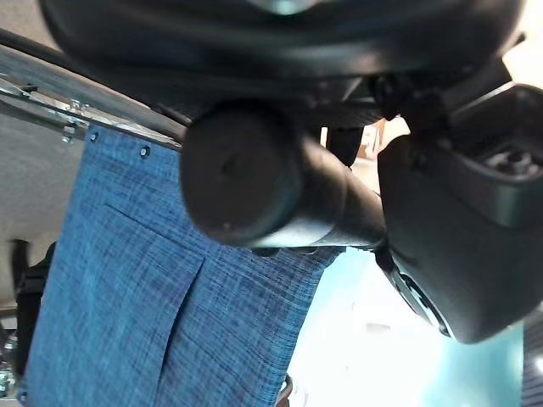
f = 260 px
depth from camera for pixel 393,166 2.6in
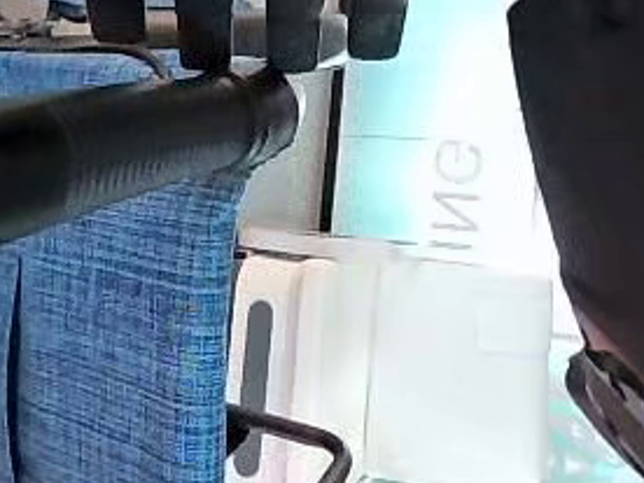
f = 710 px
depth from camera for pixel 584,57 2.7in
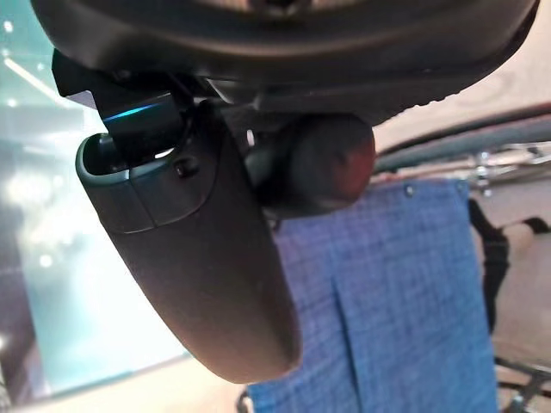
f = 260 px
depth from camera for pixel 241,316 2.6in
